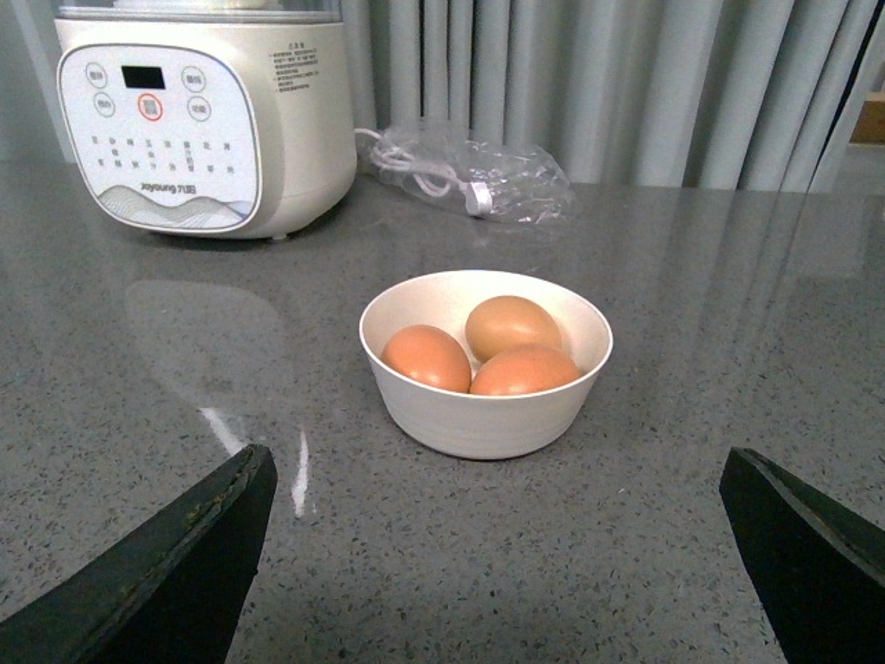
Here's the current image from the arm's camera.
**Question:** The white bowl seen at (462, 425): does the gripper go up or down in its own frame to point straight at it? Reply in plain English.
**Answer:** Move down.

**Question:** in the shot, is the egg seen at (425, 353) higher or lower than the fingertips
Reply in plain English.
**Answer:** In the shot, the egg seen at (425, 353) appears higher than the fingertips.

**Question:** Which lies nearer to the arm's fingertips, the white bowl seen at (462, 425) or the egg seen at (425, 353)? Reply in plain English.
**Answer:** The white bowl sits closer.

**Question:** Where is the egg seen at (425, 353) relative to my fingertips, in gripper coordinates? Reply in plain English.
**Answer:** It's 0.017 m left, 0.061 m down and 0.138 m forward.

